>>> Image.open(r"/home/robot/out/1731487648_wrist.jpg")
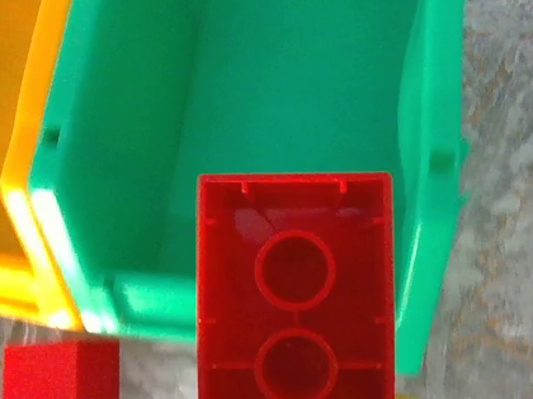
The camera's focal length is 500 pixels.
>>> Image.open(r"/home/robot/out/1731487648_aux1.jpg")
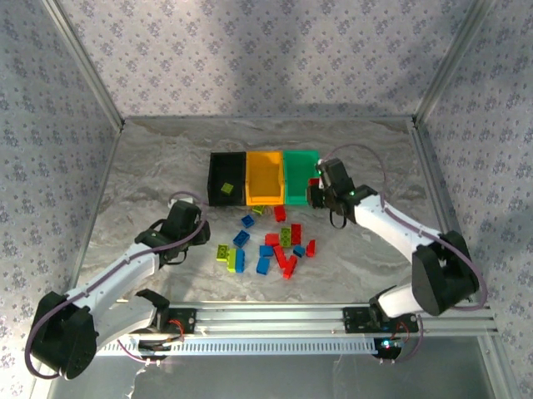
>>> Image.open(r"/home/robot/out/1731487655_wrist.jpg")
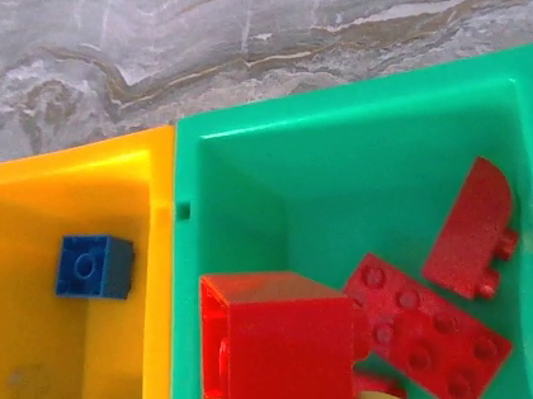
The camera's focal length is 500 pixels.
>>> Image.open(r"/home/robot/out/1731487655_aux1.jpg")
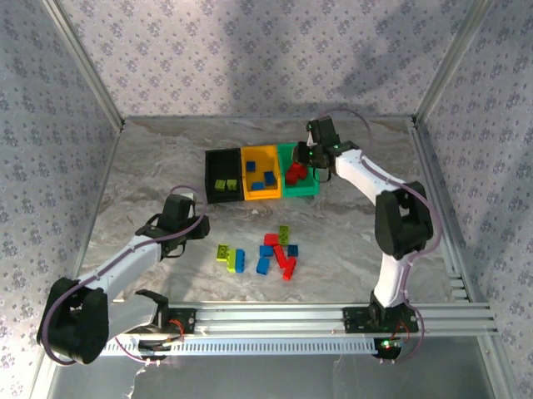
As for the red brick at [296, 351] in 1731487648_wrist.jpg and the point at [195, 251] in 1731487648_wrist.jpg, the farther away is the point at [195, 251] in 1731487648_wrist.jpg.
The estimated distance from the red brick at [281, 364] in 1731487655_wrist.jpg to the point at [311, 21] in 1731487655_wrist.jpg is twenty-three centimetres.
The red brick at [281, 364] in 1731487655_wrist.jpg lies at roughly seven centimetres from the camera.
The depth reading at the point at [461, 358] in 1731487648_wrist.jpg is eighteen centimetres.
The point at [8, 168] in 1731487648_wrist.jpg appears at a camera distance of fifteen centimetres.
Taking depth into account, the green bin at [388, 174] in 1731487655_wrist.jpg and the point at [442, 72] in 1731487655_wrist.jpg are six centimetres apart.
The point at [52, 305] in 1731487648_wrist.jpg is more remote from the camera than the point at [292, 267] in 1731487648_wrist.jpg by ten centimetres.
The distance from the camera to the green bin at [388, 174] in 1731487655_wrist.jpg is twenty centimetres.
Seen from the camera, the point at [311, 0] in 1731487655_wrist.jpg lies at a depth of twenty-seven centimetres.
